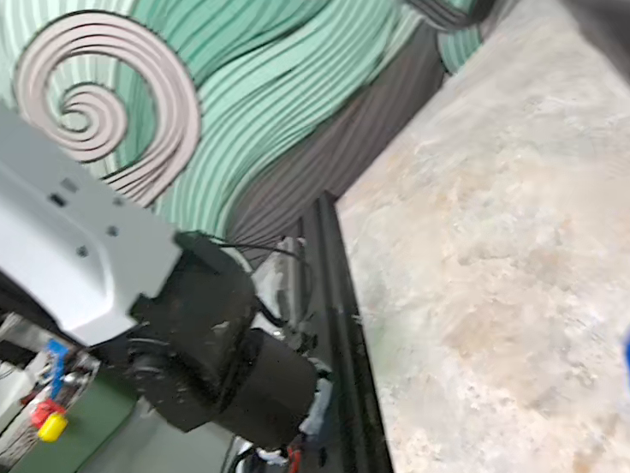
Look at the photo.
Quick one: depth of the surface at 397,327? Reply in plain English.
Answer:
Somewhere near 0.413 m.
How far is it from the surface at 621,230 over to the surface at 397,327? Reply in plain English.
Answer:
Close to 0.175 m.
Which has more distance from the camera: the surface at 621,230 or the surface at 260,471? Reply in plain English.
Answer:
I think the surface at 260,471.
